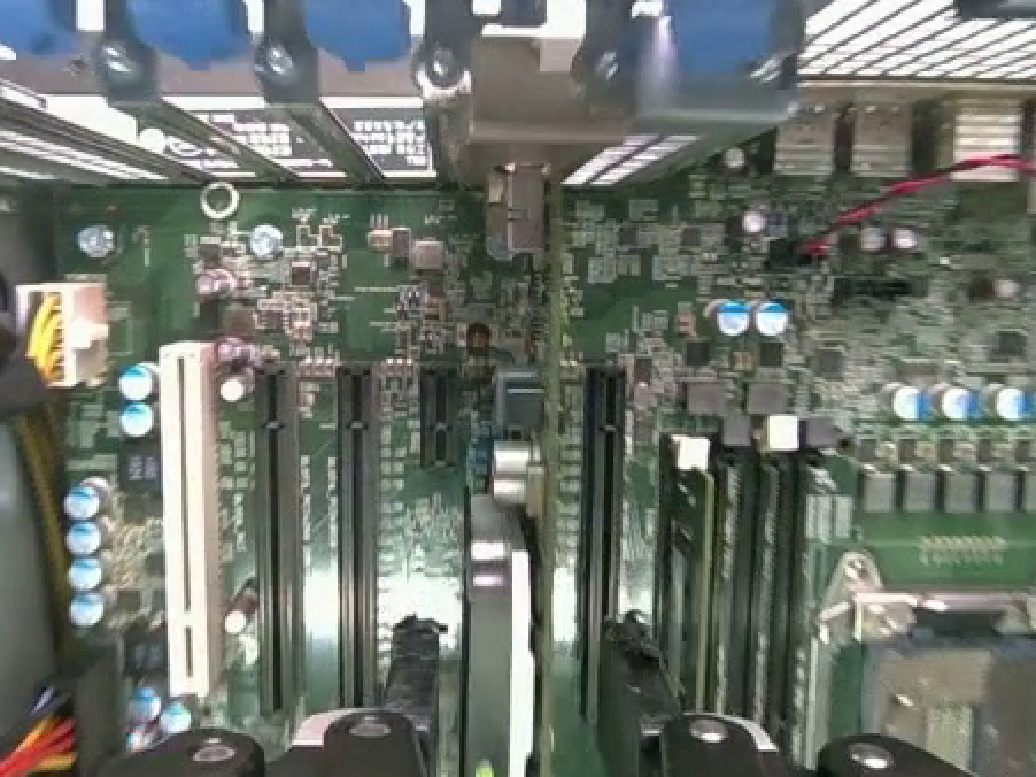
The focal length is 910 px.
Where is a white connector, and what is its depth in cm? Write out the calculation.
Location: (187, 364)
Edges: (187, 343), (197, 694)
Span in pixels = sqrt((197 - 187)^2 + (694 - 343)^2) = 351 px
Physical span ≈ 8.6 cm
Distance from the camera = focal length * physical span / span in pixels = 910 * 8.6 / 351 = 22.3 cm
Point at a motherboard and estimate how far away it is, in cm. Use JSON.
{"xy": [835, 444], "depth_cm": 22.9}
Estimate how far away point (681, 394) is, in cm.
22.8
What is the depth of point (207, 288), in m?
0.214
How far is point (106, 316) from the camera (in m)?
0.222
